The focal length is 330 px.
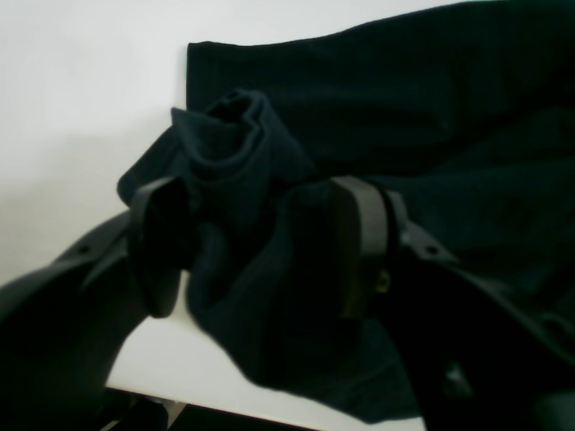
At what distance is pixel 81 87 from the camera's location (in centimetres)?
22.4

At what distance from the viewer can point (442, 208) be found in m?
0.155

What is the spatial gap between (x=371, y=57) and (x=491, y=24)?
5.9 cm

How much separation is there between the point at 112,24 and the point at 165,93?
65 millimetres

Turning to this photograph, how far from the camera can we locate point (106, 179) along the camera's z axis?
22.1 centimetres

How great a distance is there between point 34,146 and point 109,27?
0.342ft

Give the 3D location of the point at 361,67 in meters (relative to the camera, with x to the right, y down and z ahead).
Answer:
(0.040, -0.082, 0.184)

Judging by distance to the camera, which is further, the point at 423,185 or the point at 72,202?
the point at 72,202

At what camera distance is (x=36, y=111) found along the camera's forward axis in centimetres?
23.1

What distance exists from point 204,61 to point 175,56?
0.025 meters

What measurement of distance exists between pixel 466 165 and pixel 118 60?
0.738 feet

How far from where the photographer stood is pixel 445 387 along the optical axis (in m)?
0.075

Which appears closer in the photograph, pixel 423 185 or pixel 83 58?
pixel 423 185

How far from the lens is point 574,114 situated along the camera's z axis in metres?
0.168

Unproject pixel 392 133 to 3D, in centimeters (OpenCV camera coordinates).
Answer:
(5.1, -4.0, 16.5)

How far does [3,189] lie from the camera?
235 mm

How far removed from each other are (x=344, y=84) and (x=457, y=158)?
0.233ft

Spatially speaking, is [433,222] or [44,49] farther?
[44,49]

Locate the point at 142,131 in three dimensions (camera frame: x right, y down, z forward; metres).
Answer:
(-0.098, -0.057, 0.215)

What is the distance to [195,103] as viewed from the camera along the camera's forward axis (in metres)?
0.201

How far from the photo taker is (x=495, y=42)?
17.1 cm
